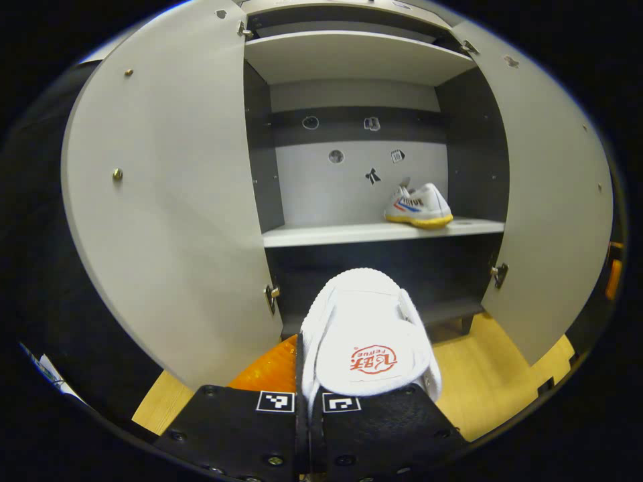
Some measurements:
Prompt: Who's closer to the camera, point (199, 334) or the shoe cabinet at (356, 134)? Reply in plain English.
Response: Between point (199, 334) and the shoe cabinet at (356, 134), the lens is nearest to point (199, 334).

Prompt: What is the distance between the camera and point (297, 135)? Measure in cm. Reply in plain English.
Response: In this image, the depth of point (297, 135) is roughly 49.2 cm.

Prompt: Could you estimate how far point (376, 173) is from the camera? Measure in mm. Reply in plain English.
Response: Relative to the camera, point (376, 173) sits at a depth of 531 mm.

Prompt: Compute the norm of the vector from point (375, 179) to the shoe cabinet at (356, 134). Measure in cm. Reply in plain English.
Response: The shoe cabinet at (356, 134) lies at a distance from point (375, 179) of about 14.6 cm.

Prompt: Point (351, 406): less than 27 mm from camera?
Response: No.

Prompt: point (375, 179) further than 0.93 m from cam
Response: No.

